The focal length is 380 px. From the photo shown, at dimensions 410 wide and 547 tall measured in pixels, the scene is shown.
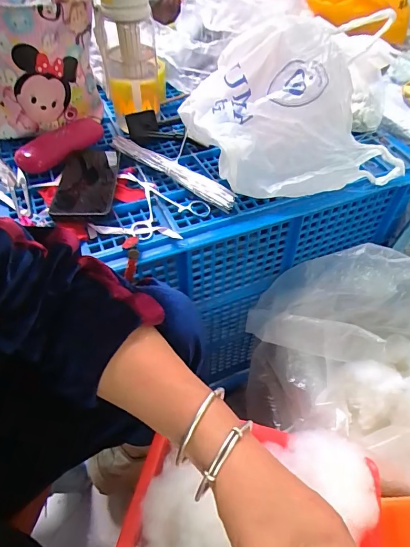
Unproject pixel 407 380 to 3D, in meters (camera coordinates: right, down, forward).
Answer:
(0.276, 0.145, 0.515)

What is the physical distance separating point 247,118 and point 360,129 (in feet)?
0.767

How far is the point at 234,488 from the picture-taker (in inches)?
9.57

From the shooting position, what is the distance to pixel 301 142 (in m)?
0.515

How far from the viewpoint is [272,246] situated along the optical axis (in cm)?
57.4

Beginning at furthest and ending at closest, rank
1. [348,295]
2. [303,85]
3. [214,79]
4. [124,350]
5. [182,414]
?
[214,79]
[348,295]
[303,85]
[124,350]
[182,414]

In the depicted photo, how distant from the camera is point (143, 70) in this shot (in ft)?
2.004

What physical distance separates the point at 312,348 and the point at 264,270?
14.3cm

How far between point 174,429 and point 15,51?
0.524 metres

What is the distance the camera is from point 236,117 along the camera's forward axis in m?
0.526

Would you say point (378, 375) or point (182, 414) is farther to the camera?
point (378, 375)

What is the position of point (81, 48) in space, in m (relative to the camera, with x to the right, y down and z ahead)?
(-0.187, -0.339, 0.569)

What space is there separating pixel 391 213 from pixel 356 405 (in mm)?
318

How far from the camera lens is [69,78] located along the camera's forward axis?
0.574 metres

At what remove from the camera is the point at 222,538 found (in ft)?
1.161

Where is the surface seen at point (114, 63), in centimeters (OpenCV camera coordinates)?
(-14.5, -33.5, 60.4)

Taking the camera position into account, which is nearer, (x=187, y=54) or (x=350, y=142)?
(x=350, y=142)

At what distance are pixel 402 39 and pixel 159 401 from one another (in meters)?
1.041

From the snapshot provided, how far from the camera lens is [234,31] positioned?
1.935 feet

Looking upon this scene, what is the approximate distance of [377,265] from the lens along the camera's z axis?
518 millimetres

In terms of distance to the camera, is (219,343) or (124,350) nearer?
(124,350)

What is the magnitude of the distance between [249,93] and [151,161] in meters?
0.174

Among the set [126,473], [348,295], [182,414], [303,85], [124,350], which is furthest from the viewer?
[126,473]
